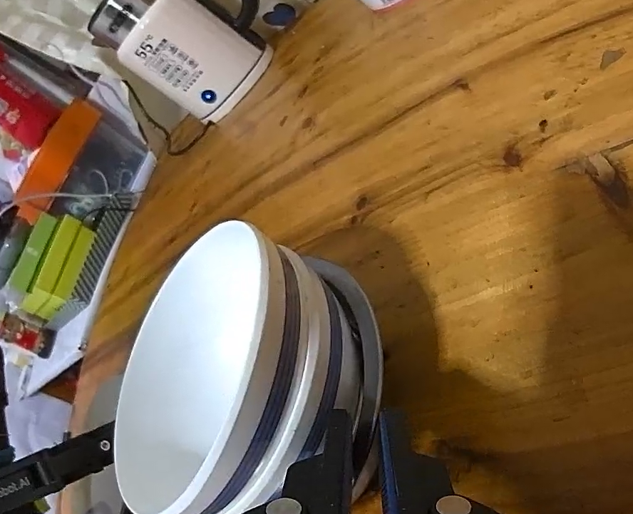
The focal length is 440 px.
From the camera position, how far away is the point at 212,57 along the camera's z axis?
50.9cm

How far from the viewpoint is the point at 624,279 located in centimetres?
11.9

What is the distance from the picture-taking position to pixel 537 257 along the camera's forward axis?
0.149m

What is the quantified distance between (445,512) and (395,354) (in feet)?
0.354

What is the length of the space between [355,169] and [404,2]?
0.215 m

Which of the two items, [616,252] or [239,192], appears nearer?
[616,252]

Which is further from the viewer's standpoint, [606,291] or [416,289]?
[416,289]

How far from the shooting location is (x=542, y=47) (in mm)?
200

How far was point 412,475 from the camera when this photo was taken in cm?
8.3

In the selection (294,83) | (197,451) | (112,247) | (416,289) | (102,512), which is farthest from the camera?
(112,247)

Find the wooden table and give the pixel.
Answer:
(608,252)

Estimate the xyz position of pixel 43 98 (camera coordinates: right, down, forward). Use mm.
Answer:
(-593, -356, 773)

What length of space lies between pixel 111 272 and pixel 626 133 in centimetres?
65.6

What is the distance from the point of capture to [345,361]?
12.9 cm

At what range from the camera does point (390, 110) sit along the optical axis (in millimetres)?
273

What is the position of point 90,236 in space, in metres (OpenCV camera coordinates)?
(-0.421, -0.048, 0.740)

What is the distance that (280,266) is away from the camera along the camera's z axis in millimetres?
132

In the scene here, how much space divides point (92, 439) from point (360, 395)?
133 mm
